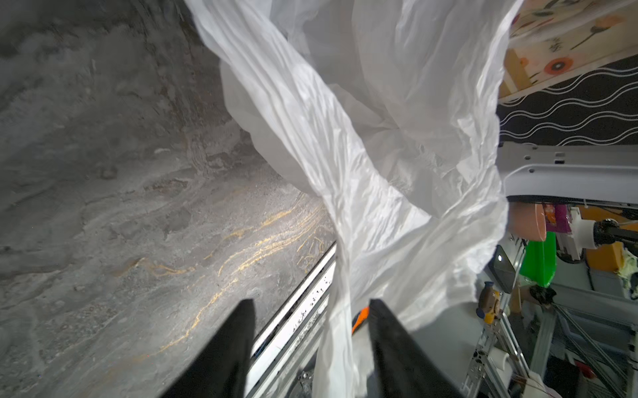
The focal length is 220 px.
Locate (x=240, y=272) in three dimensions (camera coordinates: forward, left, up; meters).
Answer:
(0.287, 0.094, -0.104)

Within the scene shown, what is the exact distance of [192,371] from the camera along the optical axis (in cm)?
6.0

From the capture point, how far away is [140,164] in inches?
9.41

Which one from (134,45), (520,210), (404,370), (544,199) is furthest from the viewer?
(520,210)

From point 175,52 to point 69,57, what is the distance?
92 millimetres

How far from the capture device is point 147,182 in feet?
0.793

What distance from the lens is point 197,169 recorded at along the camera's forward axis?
26.7cm

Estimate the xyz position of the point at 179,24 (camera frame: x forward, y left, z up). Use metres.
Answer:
(0.262, 0.158, 0.179)

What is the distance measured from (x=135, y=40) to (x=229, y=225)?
21.6 cm

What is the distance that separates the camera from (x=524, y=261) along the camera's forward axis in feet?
4.282

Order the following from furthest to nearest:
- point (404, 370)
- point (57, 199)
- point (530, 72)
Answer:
point (530, 72), point (57, 199), point (404, 370)

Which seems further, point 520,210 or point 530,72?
point 520,210

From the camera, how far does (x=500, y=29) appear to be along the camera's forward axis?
15.4cm

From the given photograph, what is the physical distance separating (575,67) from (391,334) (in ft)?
1.500

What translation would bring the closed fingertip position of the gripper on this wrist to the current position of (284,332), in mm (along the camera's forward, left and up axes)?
(219, 40, -141)

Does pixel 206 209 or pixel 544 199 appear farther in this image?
pixel 544 199

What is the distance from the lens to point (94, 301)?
217mm

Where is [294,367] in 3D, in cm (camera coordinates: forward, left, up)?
(31.8, 2.8, -24.1)

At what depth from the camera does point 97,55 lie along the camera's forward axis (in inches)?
8.84

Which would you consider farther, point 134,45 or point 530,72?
point 530,72

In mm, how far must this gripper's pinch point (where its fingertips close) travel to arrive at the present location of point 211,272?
219

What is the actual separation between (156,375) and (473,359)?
0.688 meters

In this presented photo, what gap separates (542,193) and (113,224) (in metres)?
0.514

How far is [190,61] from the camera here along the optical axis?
0.267 m

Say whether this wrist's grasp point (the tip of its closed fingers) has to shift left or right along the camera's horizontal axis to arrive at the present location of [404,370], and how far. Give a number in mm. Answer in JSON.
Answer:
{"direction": "right", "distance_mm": 26}

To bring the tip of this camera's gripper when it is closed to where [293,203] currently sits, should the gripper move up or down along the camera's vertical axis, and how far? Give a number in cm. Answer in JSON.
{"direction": "up", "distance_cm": 2.7}

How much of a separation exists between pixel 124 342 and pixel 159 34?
311mm
